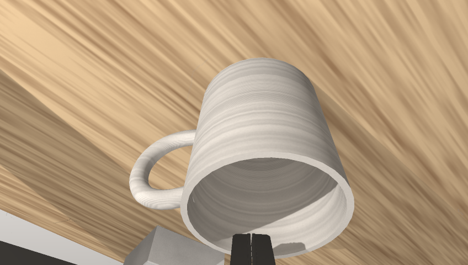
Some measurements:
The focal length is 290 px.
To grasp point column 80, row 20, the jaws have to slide left.
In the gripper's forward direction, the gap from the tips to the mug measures 0.050 m.
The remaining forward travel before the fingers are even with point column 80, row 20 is 0.087 m.
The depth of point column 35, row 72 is 0.180 m.
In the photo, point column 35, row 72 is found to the left of the gripper.
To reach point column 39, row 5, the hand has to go left.
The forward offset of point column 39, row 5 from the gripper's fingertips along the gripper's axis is 0.087 m.
